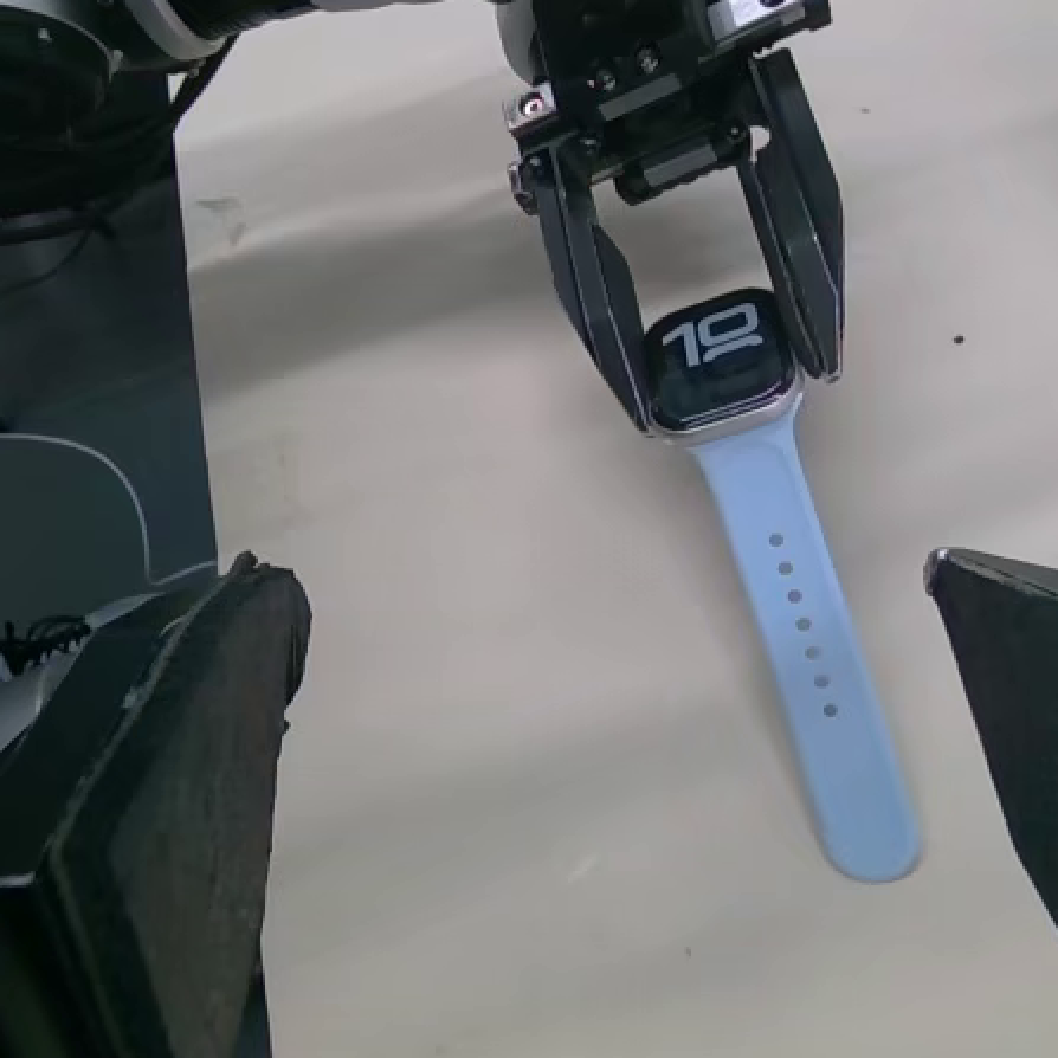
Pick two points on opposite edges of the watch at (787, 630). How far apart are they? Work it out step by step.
Physical span: about 13.3 cm
Edge pixels: (704, 305), (850, 875)
Span in the image = sqrt((850 - 704)^2 + (875 - 305)^2) = 588 px
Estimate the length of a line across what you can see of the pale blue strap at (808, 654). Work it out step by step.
Physical span: about 10.4 cm
Edge pixels: (746, 432), (873, 881)
Span in the image = sqrt((873 - 746)^2 + (881 - 432)^2) = 467 px
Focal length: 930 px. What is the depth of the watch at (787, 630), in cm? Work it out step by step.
Depth = focal length * physical span / span in the image = 930 * 13.3 / 588 = 21.0 cm
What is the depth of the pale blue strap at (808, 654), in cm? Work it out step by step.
Depth = focal length * physical span / span in the image = 930 * 10.4 / 467 = 20.7 cm
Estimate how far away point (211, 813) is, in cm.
7.2
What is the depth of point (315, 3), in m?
0.26
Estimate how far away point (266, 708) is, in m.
0.09
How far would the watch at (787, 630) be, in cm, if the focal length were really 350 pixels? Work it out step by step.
Depth = focal length * physical span / span in the image = 350 * 13.3 / 588 = 7.9 cm
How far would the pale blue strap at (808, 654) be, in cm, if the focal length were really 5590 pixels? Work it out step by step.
Depth = focal length * physical span / span in the image = 5590 * 10.4 / 467 = 124.5 cm
